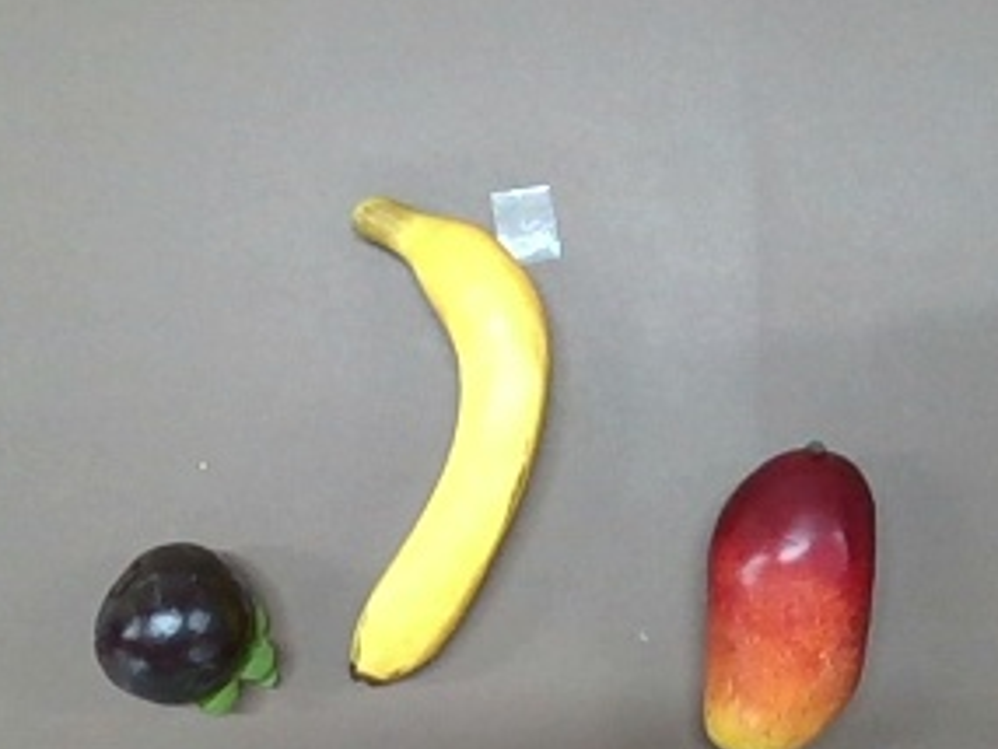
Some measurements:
Q: To pick up the dark purple fruit at (183, 635), how wide is it across? Use centimetres.
A: 5.9 cm
Q: Say the depth of the dark purple fruit at (183, 635). Use centimetres.
A: 50.7 cm
Q: Along the viewing direction, how far away is the banana at (484, 302)? Use centimetres.
A: 51.0 cm
